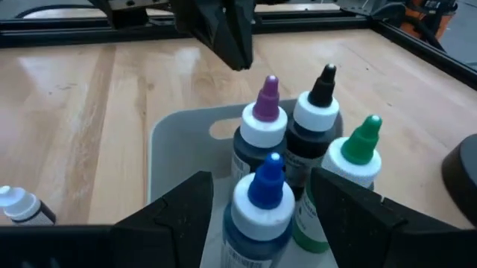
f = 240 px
Query: Depth relative to the camera, the tray at (186, 152) vs the green-tipped bottle at (352, 158): closer or farther?
Result: farther
Query: Is the tray at (186, 152) to the left or right of the purple-tipped bottle at (258, 140) in the image?
Result: left
Query: Moving the tray at (186, 152) horizontally to reach the green-tipped bottle at (352, 158): right or left?
Result: right
